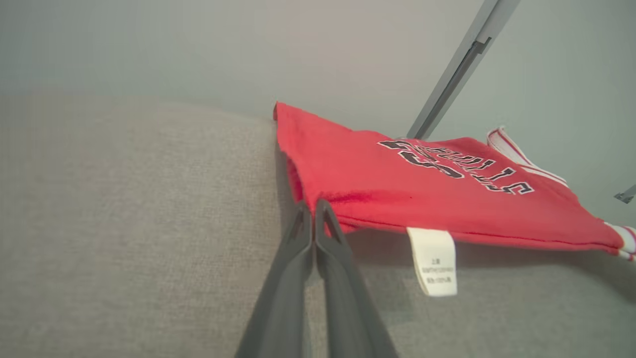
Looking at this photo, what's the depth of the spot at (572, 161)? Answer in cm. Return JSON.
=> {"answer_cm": 76.8}
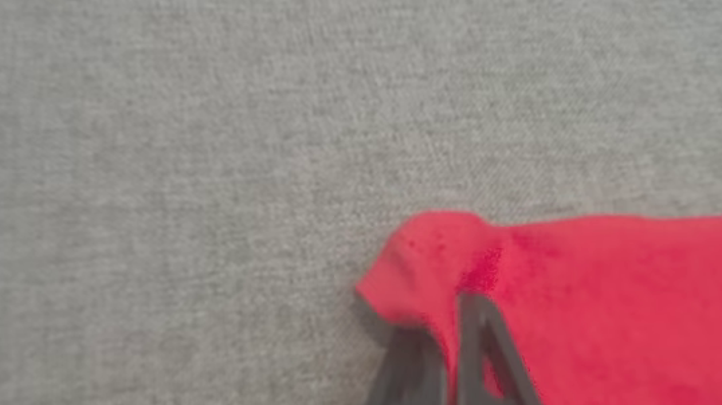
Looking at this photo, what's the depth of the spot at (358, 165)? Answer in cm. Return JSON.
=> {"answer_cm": 12.1}
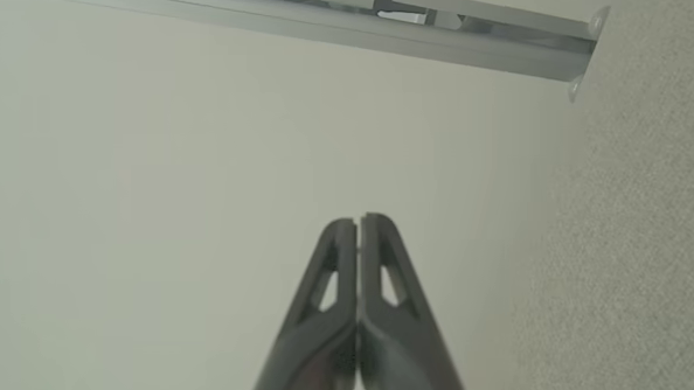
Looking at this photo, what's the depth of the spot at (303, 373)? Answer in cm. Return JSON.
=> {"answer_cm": 7.4}
